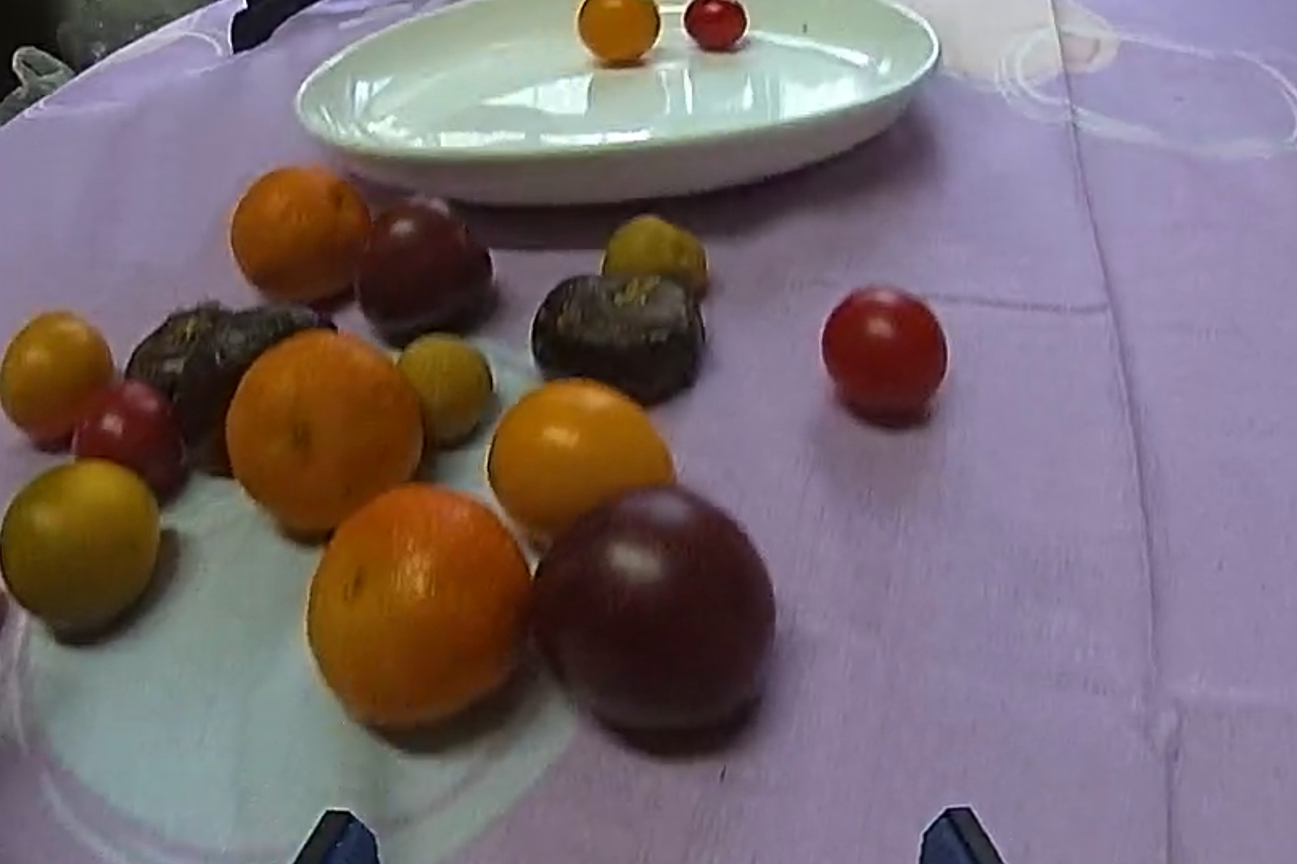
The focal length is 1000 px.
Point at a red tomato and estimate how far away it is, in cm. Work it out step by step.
Location: (884, 337)
Opposite edges: (824, 354), (947, 354)
Size in pixels = 947 - 824 = 123 px
Physical size ≈ 2.8 cm
Depth = focal length · physical size / size in pixels = 1000 · 2.8 / 123 = 22.8 cm
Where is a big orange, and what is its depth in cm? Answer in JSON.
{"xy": [419, 591], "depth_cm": 16.1}
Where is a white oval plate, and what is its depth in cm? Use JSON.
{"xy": [481, 97], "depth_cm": 39.4}
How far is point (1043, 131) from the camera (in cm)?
33.4
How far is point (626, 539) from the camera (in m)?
0.158
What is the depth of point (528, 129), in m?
0.361
